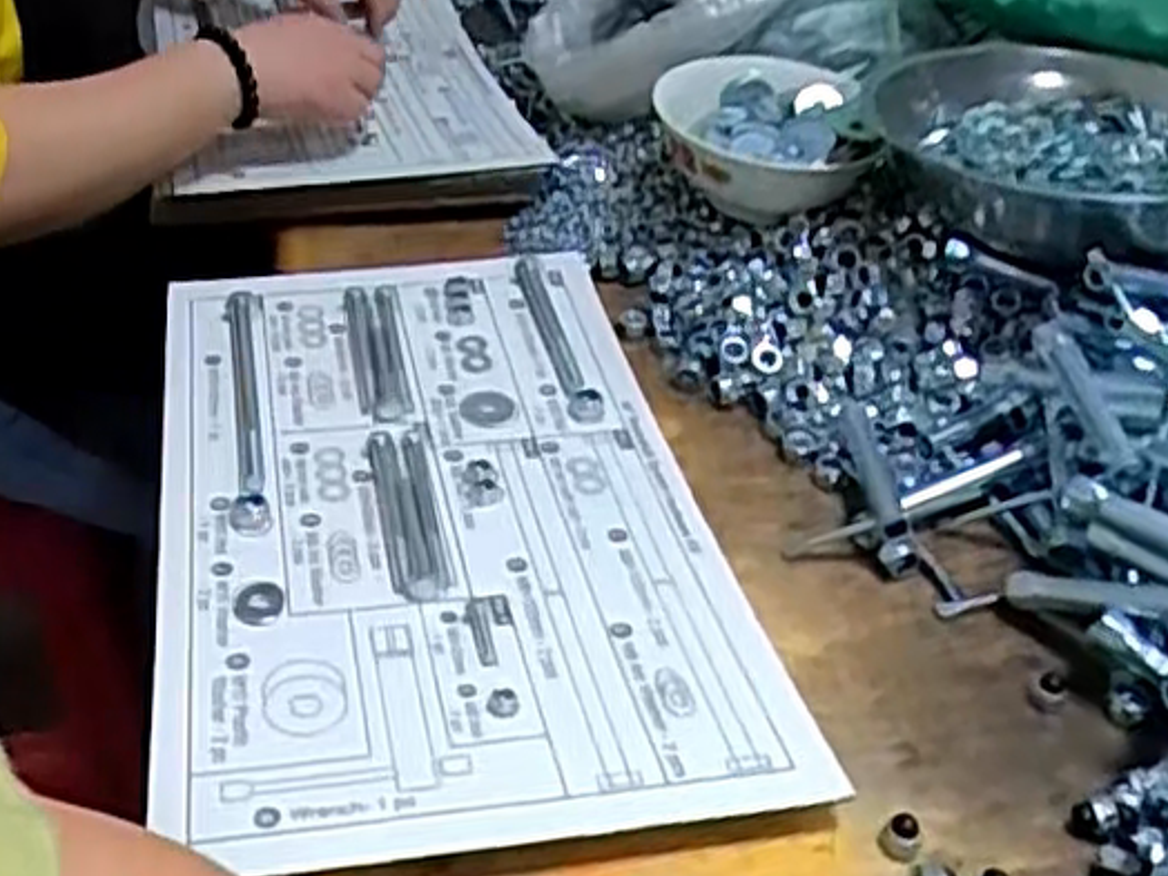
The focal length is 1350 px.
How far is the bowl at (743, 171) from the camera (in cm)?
80.7
